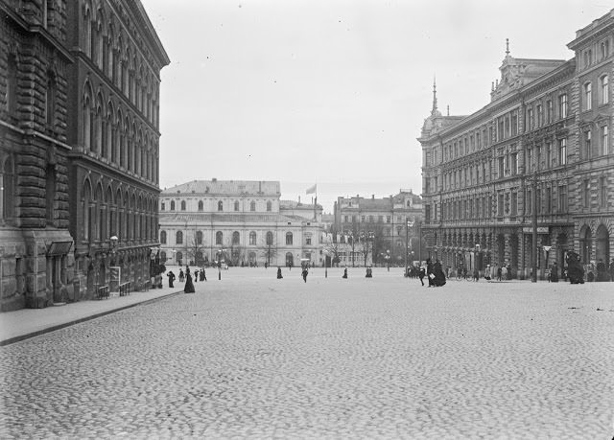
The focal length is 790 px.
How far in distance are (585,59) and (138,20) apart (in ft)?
93.1

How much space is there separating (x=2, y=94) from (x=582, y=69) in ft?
127

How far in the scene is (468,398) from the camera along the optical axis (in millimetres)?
11156

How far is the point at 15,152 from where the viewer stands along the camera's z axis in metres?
26.2

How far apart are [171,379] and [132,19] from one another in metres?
35.0

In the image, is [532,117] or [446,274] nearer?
[532,117]

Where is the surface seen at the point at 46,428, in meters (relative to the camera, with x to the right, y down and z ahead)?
(-3.11, 2.50, 9.45)

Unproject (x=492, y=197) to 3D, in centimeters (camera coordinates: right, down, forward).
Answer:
(1703, -202, 7262)

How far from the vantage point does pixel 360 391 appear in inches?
459

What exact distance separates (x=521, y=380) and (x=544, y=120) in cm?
5113

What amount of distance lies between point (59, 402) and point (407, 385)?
5.09 meters

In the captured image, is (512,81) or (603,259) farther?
(512,81)

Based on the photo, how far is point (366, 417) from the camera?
994cm

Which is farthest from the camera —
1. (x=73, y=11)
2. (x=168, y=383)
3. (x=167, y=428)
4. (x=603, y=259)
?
(x=603, y=259)

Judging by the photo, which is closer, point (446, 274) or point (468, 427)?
point (468, 427)

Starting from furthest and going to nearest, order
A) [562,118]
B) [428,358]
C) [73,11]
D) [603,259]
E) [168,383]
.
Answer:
[562,118]
[603,259]
[73,11]
[428,358]
[168,383]

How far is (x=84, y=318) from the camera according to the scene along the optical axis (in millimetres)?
24219

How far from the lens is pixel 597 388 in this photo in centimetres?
1179

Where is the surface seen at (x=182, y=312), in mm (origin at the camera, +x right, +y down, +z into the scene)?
(-4398, 3260, 28016)

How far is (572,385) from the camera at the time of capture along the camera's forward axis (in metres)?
12.0

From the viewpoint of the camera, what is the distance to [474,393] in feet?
37.8

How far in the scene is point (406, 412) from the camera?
33.5ft

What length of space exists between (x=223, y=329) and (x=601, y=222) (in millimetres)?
34388
